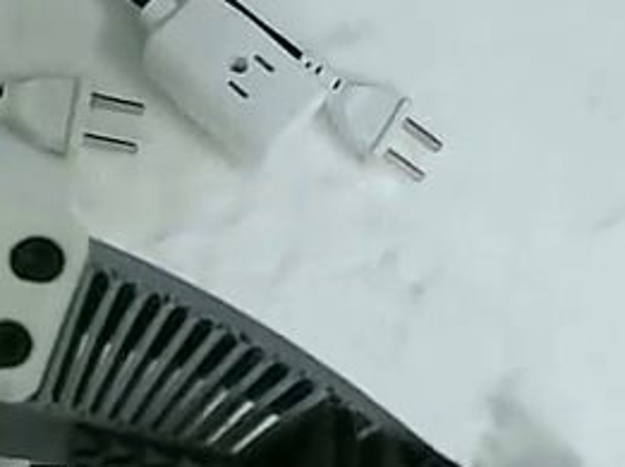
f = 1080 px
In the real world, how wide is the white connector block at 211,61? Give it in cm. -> 3.1 cm
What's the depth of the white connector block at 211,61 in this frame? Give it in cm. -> 28.5 cm
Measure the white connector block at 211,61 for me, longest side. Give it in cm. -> 4.7 cm
